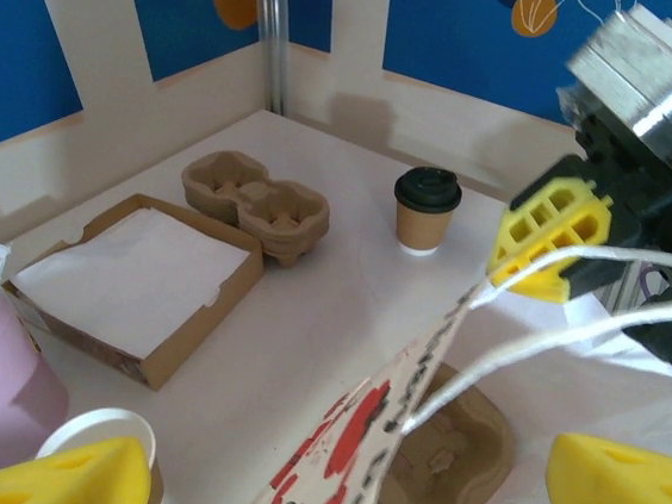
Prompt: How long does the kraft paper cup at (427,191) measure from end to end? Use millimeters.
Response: 119 millimeters

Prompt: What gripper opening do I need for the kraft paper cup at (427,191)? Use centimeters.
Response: 7 centimeters

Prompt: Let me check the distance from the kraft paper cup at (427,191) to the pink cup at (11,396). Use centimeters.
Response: 49 centimeters

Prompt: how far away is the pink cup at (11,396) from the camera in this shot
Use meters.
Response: 0.40 meters

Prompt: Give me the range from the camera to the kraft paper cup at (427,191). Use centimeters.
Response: 60 centimeters

